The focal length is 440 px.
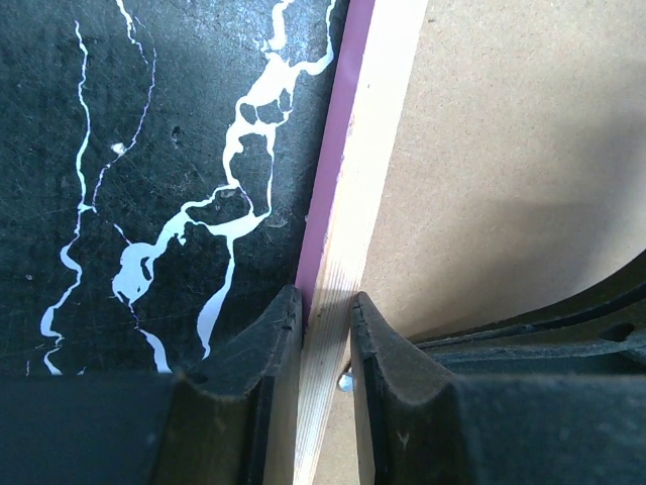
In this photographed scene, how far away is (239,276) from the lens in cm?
14.8

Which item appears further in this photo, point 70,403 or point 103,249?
point 103,249

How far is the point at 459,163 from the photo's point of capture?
5.88 inches

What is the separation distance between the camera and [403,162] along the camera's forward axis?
14.2cm

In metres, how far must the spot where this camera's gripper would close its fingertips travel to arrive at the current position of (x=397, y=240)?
0.032

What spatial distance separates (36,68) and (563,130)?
170mm

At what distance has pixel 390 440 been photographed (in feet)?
0.222

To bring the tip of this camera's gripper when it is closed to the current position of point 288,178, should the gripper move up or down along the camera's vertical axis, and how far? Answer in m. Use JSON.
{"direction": "up", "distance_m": 0.040}

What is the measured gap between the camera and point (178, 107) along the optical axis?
0.125 meters

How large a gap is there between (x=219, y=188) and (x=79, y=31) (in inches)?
2.11

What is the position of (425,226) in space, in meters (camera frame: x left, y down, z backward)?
(-0.036, -0.005, -0.154)

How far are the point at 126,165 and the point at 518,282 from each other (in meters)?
0.151

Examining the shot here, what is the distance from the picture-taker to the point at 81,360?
0.140 metres

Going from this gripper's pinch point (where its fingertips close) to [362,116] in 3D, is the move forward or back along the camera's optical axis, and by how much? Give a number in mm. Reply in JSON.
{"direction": "back", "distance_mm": 22}

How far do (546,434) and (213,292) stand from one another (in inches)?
5.04

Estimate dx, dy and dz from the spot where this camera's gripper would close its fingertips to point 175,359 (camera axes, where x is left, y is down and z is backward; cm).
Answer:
(5.2, 2.1, -0.1)

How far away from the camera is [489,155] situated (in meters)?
0.152

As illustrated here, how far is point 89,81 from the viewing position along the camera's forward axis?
116mm

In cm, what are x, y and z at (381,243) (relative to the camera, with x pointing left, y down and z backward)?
(-2.0, 0.0, -15.0)

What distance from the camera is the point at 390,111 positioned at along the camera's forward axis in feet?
0.428

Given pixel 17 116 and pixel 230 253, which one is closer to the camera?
pixel 17 116

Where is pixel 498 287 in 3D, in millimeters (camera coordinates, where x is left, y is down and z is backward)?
(-71, 18, -175)

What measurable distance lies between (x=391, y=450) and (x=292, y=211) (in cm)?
9.2

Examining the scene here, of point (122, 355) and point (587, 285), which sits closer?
point (122, 355)

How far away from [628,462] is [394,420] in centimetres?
3.8

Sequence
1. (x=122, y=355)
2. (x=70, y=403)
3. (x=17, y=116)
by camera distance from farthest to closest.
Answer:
(x=122, y=355) > (x=17, y=116) > (x=70, y=403)

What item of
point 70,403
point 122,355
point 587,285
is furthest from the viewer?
point 587,285
